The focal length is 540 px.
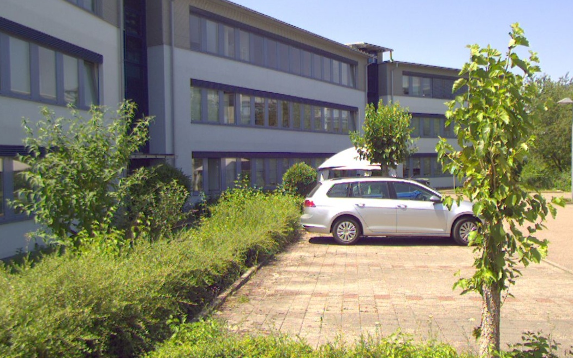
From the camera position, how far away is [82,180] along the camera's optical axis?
26.7 ft

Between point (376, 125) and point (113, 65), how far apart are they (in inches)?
439

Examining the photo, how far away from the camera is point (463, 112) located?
362 cm

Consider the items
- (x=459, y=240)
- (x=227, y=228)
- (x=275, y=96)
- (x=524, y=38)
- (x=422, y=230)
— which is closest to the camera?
(x=524, y=38)

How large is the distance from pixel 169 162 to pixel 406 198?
10.5 metres

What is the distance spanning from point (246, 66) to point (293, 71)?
443cm

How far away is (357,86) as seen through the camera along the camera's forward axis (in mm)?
39298

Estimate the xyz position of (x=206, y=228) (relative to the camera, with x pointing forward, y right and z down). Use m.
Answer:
(10.23, -1.50, 0.91)

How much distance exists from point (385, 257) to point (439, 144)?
5.81 meters

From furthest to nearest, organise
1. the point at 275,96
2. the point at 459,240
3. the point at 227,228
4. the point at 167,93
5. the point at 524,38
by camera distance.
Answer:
the point at 275,96 > the point at 167,93 > the point at 227,228 > the point at 459,240 > the point at 524,38

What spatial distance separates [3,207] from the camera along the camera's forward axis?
14644 mm

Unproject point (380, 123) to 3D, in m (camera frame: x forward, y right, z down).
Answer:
(14.20, 2.51, -1.42)

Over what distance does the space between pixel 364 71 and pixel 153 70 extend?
20461 millimetres

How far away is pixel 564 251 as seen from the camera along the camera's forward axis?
982 cm

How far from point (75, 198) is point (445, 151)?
554 cm

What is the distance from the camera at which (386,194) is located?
38.8ft

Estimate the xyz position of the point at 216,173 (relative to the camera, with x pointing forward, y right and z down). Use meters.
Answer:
(26.88, -3.46, -0.25)

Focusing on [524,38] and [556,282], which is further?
[556,282]

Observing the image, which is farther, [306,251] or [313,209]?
[313,209]

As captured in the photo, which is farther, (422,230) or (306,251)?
(422,230)

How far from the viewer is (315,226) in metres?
12.0

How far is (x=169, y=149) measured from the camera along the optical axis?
76.5 ft

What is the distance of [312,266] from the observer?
28.8 ft
